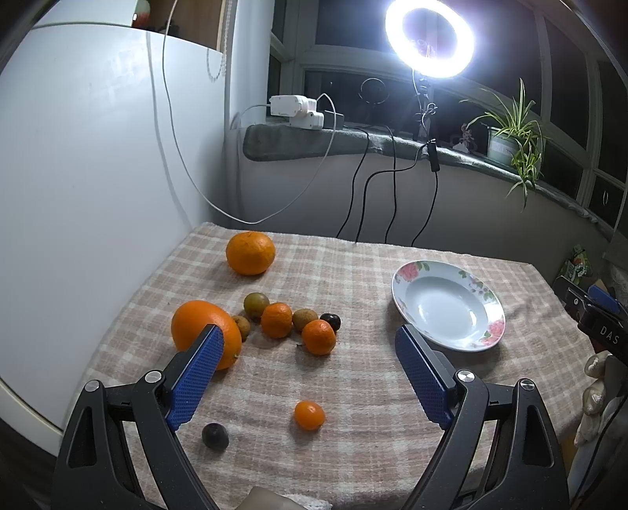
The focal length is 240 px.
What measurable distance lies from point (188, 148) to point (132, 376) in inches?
15.38

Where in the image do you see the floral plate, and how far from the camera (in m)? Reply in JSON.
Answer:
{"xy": [448, 304], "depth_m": 0.307}

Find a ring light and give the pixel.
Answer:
(429,37)

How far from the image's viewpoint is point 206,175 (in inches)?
18.44

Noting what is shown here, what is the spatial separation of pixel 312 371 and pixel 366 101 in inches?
50.74

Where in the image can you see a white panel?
(79, 176)

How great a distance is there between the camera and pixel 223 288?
32.2cm

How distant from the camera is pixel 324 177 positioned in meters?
0.532

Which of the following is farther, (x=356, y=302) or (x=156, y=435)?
(x=356, y=302)

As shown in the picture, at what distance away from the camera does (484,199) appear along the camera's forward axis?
19.34 inches

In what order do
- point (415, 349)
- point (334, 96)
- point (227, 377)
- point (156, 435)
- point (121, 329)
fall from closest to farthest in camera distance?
point (156, 435) < point (415, 349) < point (227, 377) < point (121, 329) < point (334, 96)

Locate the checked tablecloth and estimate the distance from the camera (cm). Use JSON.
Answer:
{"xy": [353, 274], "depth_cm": 36.8}

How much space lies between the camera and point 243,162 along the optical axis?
1.777 ft

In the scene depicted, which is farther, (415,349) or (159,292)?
(159,292)

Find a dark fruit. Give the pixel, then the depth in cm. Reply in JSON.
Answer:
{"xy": [215, 436], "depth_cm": 14.2}

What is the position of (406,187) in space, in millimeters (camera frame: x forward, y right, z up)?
(519, 227, 174)

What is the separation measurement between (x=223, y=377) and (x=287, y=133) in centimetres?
49.6

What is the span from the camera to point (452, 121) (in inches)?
37.31

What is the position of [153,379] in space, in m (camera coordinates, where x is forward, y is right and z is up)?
(0.064, -0.054, -0.042)

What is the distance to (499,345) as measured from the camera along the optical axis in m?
0.240

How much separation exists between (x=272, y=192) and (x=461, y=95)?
3.862 feet

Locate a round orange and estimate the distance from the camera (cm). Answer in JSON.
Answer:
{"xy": [250, 253], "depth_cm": 32.6}

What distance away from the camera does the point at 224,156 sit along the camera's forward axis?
0.531 metres
